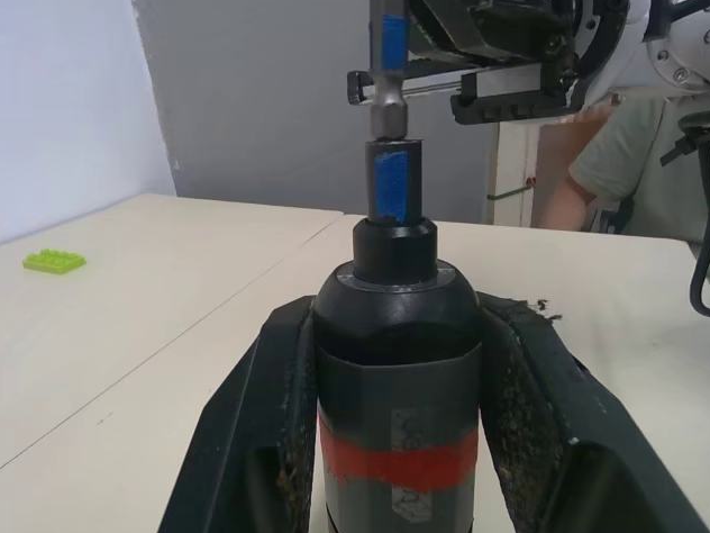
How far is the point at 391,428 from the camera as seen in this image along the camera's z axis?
0.249 ft

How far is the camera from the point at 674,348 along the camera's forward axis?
0.985ft

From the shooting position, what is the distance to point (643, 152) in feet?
2.496

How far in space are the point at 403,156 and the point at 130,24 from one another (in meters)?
0.832

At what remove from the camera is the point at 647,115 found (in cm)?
72.9

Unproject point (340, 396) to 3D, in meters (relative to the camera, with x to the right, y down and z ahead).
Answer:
(-0.002, 0.023, 0.078)

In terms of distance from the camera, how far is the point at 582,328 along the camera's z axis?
327mm

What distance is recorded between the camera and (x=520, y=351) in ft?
0.223

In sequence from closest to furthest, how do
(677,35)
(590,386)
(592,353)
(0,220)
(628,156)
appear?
(590,386) → (677,35) → (592,353) → (0,220) → (628,156)

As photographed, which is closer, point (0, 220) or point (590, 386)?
point (590, 386)

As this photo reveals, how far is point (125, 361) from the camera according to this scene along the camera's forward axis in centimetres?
32.2

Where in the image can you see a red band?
(396, 464)

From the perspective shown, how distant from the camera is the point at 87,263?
19.90 inches

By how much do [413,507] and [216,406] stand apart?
0.140 ft

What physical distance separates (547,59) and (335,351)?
0.450 feet

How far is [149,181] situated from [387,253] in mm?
820

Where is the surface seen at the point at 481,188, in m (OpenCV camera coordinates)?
(0.187, -0.115, 0.654)

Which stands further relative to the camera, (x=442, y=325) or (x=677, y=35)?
(x=677, y=35)
